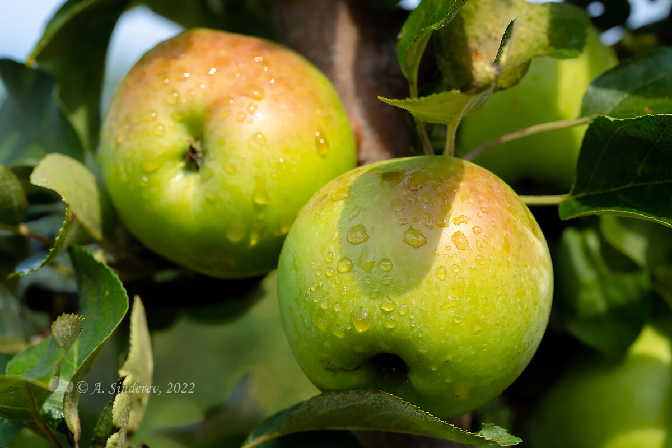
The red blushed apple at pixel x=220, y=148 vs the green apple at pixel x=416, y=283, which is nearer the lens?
the green apple
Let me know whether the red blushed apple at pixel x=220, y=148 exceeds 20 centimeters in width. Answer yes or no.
no
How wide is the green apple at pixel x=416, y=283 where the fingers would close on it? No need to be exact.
7 centimeters
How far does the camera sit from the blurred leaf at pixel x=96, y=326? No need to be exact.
24 centimeters
